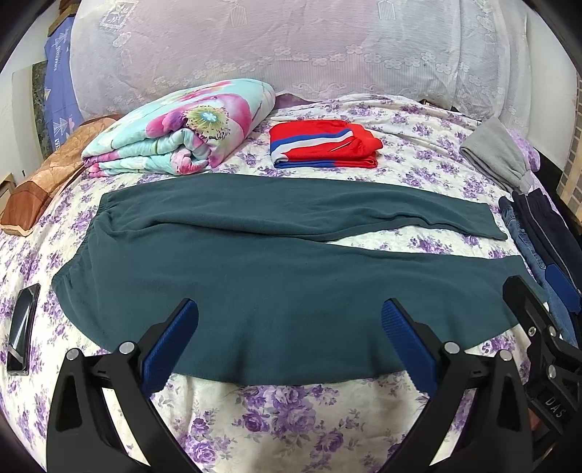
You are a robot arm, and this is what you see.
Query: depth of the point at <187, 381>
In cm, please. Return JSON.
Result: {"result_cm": 14.6}
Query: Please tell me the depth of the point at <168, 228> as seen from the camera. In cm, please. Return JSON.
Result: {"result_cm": 24.2}
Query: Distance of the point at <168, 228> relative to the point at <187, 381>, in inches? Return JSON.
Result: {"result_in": 6.8}
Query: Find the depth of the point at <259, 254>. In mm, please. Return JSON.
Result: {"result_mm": 238}
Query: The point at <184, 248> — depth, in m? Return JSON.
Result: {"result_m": 0.230}
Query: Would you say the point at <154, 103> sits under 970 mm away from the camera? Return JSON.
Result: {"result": true}
